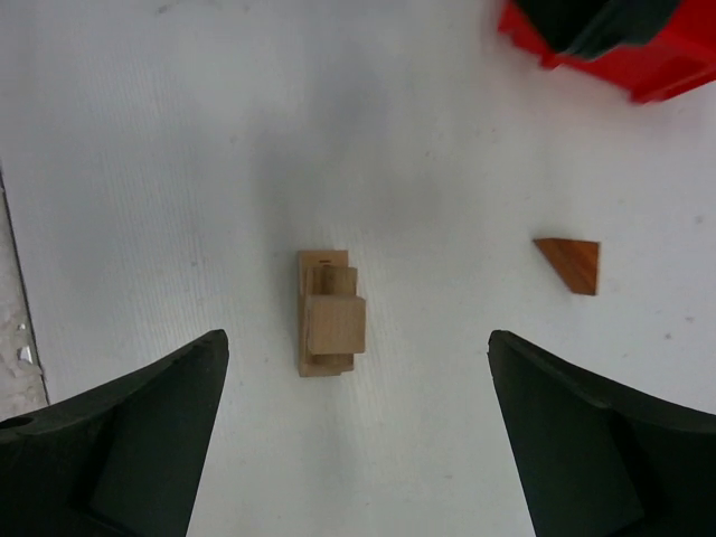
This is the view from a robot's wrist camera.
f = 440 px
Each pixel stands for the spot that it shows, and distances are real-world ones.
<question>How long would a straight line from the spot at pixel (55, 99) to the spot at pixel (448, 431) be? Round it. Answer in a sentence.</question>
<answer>From the spot at pixel (55, 99) to the spot at pixel (448, 431) it is 36 centimetres.</answer>
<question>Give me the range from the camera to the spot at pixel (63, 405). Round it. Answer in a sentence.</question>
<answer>Seen from the camera, the spot at pixel (63, 405) lies at a depth of 8 centimetres.</answer>
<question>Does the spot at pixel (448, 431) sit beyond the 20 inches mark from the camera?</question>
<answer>no</answer>
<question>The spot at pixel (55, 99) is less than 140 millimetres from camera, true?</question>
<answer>no</answer>
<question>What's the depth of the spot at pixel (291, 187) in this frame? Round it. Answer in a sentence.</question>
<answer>Looking through the camera, the spot at pixel (291, 187) is about 32 centimetres away.</answer>
